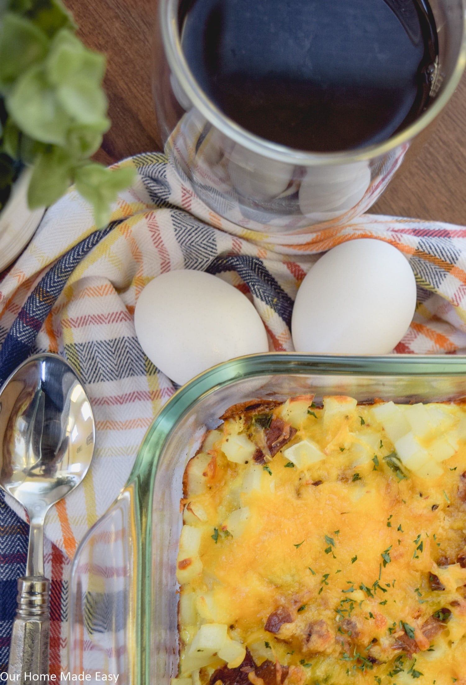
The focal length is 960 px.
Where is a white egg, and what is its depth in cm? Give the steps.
Location: (194, 323)
Opposite edges: (134, 316), (266, 333)
Apparent span = sqrt((266 - 134)**2 + (333 - 316)**2) = 133 px
True span ~ 5.8 cm
Distance = focal length * true span / apparent span = 960 * 5.8 / 133 = 41.9 cm
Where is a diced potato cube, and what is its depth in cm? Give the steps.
Location: (303, 453)
Opposite edges: (283, 455), (323, 452)
Apparent span = sqrt((323 - 283)**2 + (455 - 452)**2) = 40 px
True span ~ 1.7 cm
Distance = focal length * true span / apparent span = 960 * 1.7 / 40 = 40.8 cm
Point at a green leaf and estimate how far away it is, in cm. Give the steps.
Location: (38, 108)
Opposite edges: (20, 76), (57, 144)
Apparent span = sqrt((57 - 20)**2 + (144 - 76)**2) = 77 px
True span ~ 2.3 cm
Distance = focal length * true span / apparent span = 960 * 2.3 / 77 = 28.7 cm
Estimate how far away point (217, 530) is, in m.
0.399
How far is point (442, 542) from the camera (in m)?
0.408
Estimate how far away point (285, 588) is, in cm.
39.7
